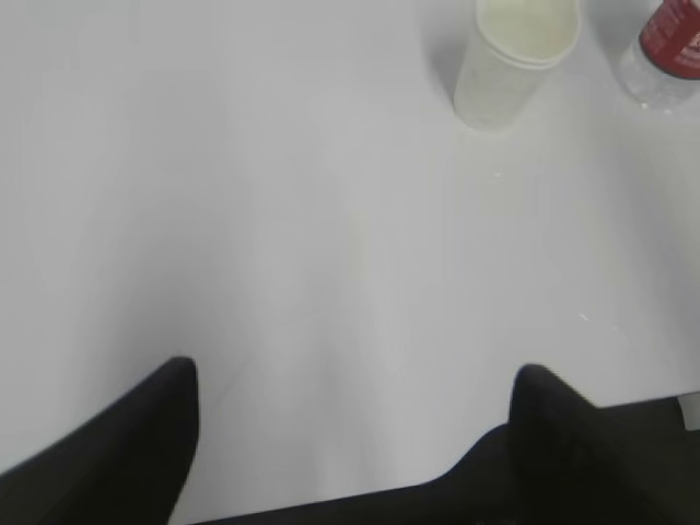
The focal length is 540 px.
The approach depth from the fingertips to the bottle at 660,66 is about 32.6 cm.
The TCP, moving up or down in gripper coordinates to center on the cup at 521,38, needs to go 7.6 cm up.
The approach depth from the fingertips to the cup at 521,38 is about 28.4 cm.
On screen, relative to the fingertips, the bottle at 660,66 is higher.
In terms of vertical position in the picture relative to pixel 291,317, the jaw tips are further down.
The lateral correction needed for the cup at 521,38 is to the right.
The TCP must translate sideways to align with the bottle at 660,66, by 22.5 cm to the right.
